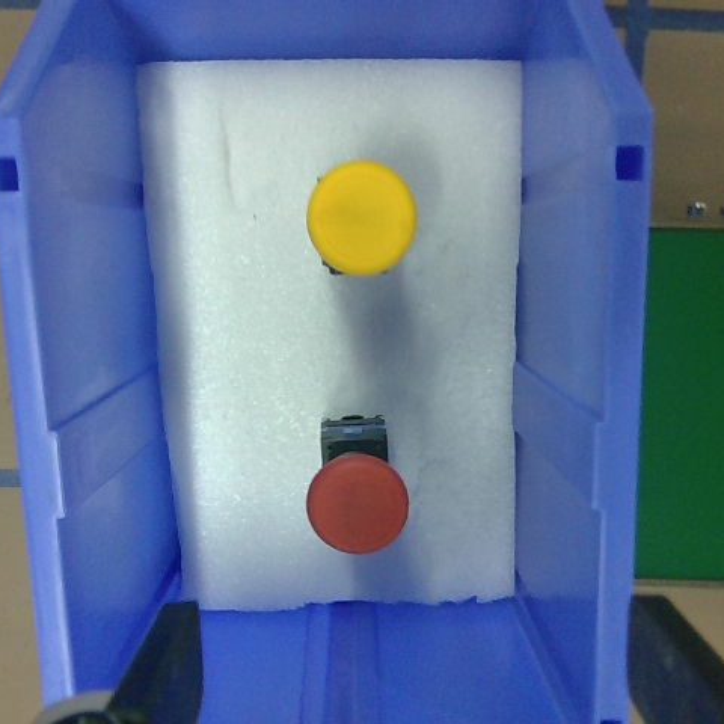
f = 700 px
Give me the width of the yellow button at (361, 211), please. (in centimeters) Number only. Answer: 3.8
